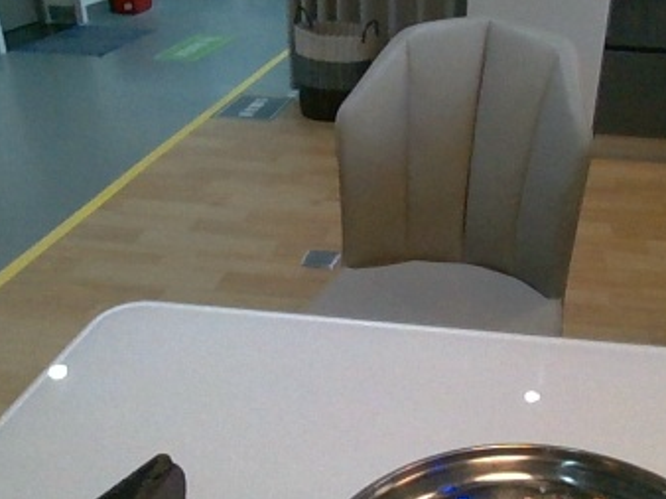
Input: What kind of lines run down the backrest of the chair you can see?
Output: Vertical seams
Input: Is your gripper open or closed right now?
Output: Can't tell from this view
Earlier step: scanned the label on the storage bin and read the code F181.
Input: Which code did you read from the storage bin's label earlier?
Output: F181
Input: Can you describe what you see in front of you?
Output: A glossy white table with rounded corners fills the lower part of the view, with part of a shiny round metal object and a dark tip at the bottom edge. Behind the table is an upholstered grey-beige chair on a wood-look floor. Further back there is a basket with dark handles, and a yellow line separates the wood-look floor from a blue-grey one.
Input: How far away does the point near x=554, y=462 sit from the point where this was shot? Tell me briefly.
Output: 0.4 meters or so.
